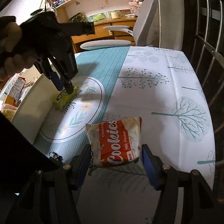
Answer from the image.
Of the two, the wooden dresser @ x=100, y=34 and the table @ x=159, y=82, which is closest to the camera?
the table

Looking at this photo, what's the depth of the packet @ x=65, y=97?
24.4 cm

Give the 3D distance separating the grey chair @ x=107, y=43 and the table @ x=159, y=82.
31.8 cm

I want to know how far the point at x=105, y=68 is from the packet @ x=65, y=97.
14.9 cm

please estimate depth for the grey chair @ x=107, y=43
39.7 cm

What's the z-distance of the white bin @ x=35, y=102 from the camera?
19.1 cm

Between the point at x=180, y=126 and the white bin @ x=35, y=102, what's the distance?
30.3 cm

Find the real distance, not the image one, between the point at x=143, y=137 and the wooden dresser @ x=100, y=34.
107.1 cm

